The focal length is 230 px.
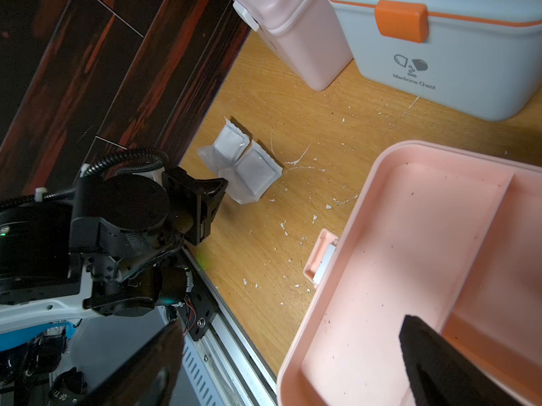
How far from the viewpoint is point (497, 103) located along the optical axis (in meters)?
0.205

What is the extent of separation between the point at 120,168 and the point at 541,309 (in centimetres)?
31.8

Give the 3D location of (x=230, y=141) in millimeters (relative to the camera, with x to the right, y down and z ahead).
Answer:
(-84, -122, 489)

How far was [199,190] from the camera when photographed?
0.948ft

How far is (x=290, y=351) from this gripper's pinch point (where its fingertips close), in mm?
102

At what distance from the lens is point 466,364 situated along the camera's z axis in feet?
0.217

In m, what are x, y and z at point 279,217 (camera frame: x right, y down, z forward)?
(0.017, 0.021, 0.375)

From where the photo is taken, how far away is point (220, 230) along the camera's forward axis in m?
0.451

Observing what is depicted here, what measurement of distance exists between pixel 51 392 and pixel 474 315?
832 millimetres

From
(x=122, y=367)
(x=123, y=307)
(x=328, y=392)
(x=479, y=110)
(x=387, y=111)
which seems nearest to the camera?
(x=122, y=367)

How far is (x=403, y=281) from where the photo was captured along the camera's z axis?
16.4 cm

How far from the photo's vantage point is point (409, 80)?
0.864 ft

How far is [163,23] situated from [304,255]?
21.75 inches

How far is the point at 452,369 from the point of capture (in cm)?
6.6

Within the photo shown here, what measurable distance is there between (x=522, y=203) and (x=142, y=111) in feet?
2.209

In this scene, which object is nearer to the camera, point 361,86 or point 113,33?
point 361,86

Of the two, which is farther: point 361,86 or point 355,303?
point 361,86

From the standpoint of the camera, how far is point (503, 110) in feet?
0.691

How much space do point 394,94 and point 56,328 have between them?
1.042 m

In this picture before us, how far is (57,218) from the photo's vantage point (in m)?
0.224

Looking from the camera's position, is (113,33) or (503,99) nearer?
(503,99)

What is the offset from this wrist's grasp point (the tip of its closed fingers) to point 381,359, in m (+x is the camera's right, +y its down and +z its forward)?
(0.074, 0.058, 0.067)

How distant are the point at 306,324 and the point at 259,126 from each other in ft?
1.200

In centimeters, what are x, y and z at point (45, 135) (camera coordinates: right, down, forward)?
(-44.8, -12.7, 49.3)

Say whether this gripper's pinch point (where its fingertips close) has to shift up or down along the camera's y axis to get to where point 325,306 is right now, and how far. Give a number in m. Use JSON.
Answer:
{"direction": "down", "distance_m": 0.032}

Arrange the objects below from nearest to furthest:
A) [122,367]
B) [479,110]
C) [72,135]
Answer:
[122,367]
[479,110]
[72,135]

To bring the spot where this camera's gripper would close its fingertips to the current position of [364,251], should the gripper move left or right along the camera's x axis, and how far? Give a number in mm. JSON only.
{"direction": "right", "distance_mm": 71}
